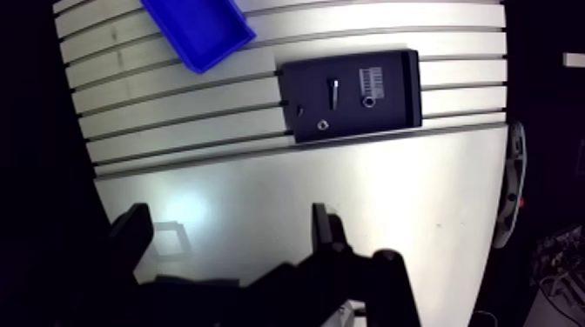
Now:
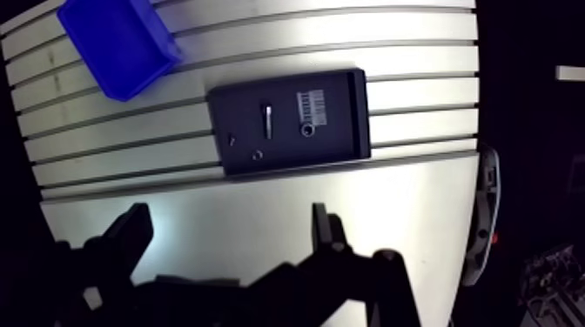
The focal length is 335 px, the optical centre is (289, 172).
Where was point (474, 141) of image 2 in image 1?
[504, 114]
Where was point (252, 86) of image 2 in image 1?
[320, 62]
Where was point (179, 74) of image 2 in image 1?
[250, 50]
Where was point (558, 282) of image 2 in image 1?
[568, 262]
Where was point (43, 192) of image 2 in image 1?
[96, 169]
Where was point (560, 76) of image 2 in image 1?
[566, 63]
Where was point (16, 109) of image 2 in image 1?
[71, 86]
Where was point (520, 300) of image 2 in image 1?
[532, 280]
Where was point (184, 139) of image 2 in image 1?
[253, 111]
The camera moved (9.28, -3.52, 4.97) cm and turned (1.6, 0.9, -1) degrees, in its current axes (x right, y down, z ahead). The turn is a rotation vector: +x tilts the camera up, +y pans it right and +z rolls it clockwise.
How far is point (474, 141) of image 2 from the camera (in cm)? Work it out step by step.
In image 1: (504, 114)
Lens distortion: too large to triangulate
Depth ≈ 48.2 cm
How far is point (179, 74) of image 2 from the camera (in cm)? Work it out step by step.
In image 1: (250, 50)
Lens distortion: too large to triangulate
Depth ≈ 44.3 cm
